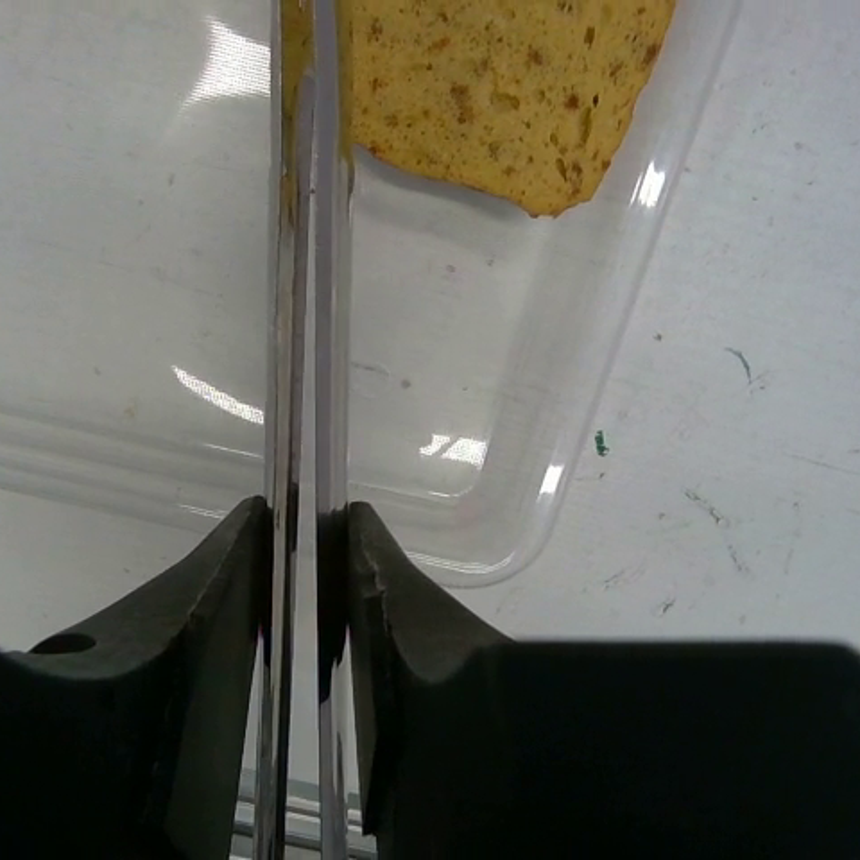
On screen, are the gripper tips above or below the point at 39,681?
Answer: above
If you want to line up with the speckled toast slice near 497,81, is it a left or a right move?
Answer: right
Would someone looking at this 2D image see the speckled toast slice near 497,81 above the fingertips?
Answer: yes
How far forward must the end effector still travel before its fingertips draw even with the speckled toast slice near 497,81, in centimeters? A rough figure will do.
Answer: about 8 centimeters
